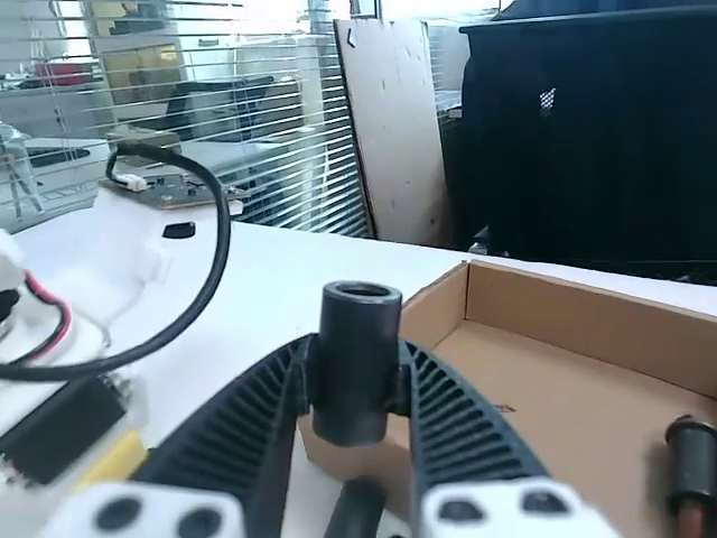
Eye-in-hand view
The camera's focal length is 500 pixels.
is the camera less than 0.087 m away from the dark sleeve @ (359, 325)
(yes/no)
no
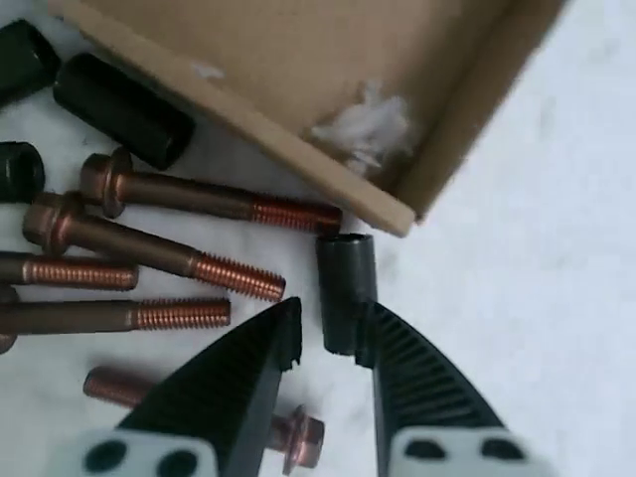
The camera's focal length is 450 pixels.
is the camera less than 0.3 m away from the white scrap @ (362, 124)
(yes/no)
yes
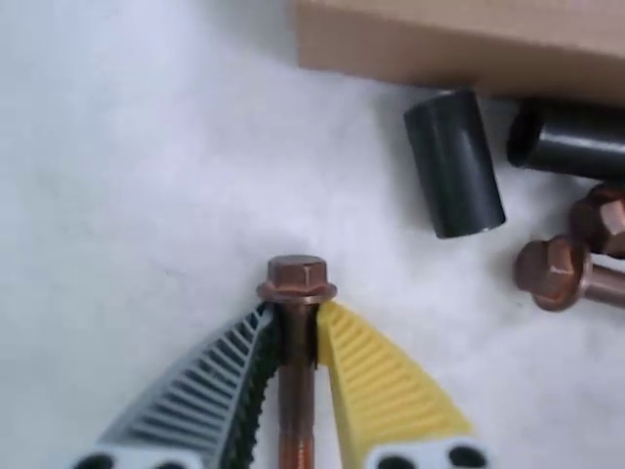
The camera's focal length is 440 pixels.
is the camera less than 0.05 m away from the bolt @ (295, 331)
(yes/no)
no
